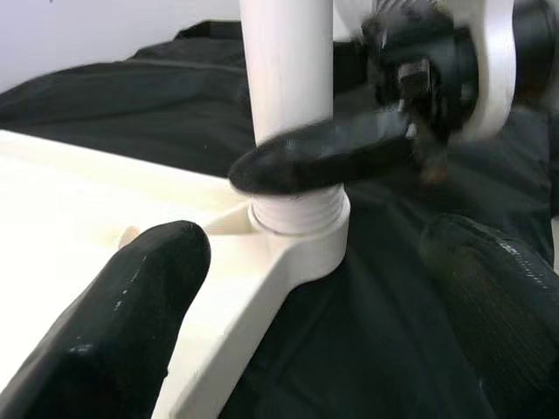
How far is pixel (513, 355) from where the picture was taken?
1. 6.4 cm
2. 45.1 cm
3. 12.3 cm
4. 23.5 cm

1. 6.4 cm

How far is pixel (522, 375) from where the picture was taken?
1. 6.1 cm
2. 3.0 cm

1. 6.1 cm

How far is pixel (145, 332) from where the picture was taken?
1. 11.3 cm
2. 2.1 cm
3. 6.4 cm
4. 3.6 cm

3. 6.4 cm

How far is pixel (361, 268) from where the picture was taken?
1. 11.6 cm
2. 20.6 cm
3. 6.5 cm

2. 20.6 cm

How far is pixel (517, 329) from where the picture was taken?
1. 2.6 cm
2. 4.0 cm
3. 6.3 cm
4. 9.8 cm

3. 6.3 cm

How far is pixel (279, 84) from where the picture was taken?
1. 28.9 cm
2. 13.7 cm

2. 13.7 cm

